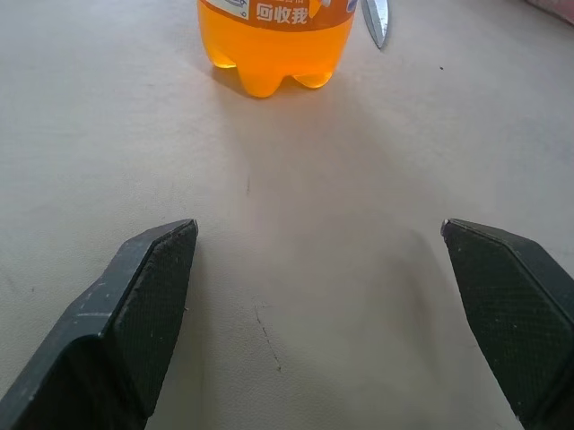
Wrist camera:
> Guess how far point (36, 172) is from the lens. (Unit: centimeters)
11 cm
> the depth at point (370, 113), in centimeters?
15 cm
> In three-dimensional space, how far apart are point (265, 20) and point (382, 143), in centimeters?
6 cm
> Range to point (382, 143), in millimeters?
136 mm
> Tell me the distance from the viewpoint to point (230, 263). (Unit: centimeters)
10 cm
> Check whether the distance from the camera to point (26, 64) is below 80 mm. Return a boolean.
false
